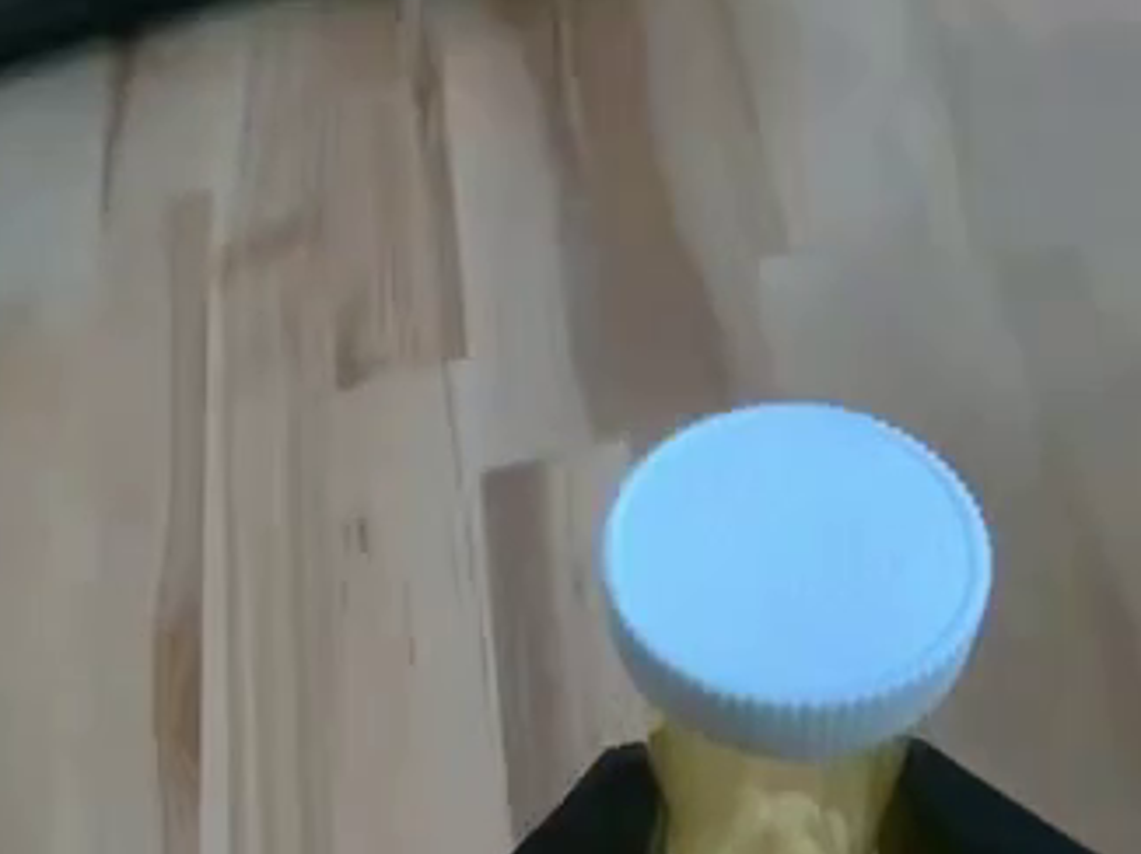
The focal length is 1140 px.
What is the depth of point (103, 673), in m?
0.327
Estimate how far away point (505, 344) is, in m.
0.339
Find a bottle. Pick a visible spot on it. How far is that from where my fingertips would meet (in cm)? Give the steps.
Where the fingertips would meet: at (781, 788), depth ≈ 10.9 cm
Bottle: at (792, 537), depth ≈ 7.7 cm
Forward = object depth − fingertip depth = 7.7 − 10.9 = -3.2 cm
Right of the fingertips ≈ -0.2 cm
Down from the fingertips ≈ -2.2 cm
Total distance = √(forward² + right² + down²) = √((-3.2)² + (-0.2)² + (-2.2)²) = 3.9 cm
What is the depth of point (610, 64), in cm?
36.9
